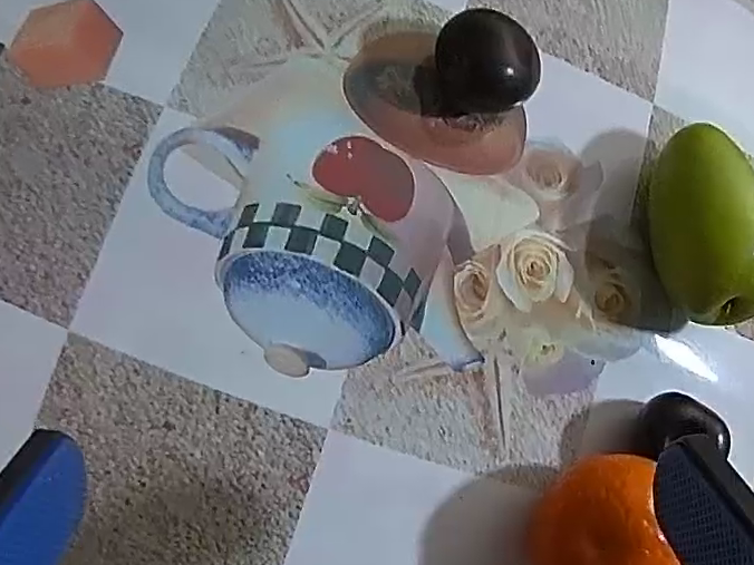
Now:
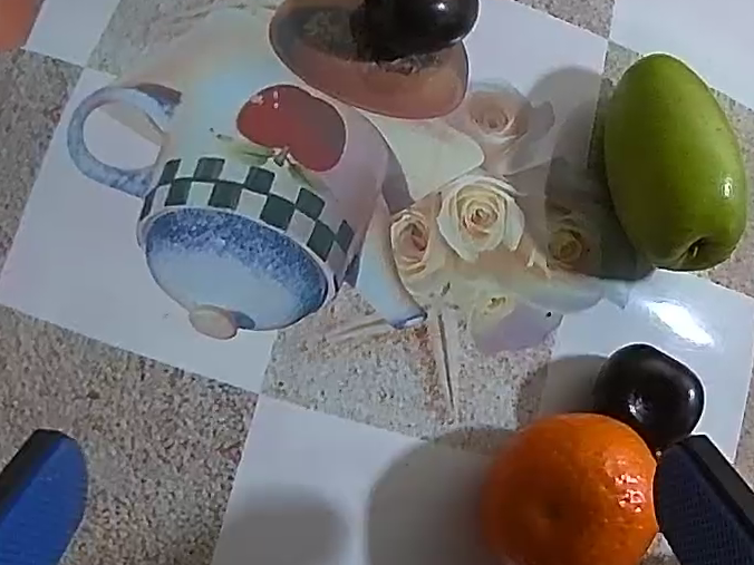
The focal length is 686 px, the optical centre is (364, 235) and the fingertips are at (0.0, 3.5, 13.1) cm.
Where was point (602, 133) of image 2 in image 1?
[647, 193]
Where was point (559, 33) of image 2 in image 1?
[609, 97]
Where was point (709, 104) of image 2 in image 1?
[747, 172]
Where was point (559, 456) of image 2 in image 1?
[607, 493]
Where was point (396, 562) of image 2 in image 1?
out of view
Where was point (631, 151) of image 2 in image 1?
[676, 214]
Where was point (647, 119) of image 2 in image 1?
[691, 185]
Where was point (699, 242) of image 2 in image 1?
[733, 300]
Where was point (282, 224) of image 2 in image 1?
[355, 270]
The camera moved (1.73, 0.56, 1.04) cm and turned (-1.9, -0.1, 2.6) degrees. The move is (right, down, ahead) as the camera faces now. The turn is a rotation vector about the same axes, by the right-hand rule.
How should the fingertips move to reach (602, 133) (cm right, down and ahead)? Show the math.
In image 1: (647, 193)
Lens distortion: too large to triangulate
Depth by eye ≈ 17.1 cm
Right of the camera ≈ 6.3 cm
Down from the camera ≈ -2.7 cm
From the fingertips = (right, down, depth) − fingertips = (6.3, -2.7, 17.1) − (0.0, 3.5, 13.1) = (6.3, -6.2, 4.0) cm
If I closed now, would that point be between the fingertips? no
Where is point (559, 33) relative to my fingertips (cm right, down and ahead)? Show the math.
In image 1: (609, 97)
Lens distortion: too large to triangulate
Depth by eye ≈ 18.7 cm
Right of the camera ≈ 5.7 cm
Down from the camera ≈ -5.8 cm
From the fingertips = (right, down, depth) − fingertips = (5.7, -5.8, 18.7) − (0.0, 3.5, 13.1) = (5.7, -9.3, 5.6) cm
If I closed now, would that point be between the fingertips? no
